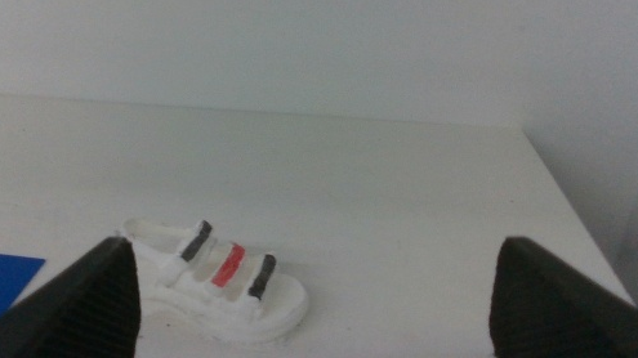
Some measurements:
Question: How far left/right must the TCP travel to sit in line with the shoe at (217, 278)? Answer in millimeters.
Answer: 46 millimeters to the left.

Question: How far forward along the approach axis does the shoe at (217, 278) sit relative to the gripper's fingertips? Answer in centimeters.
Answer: 19.1 centimeters.

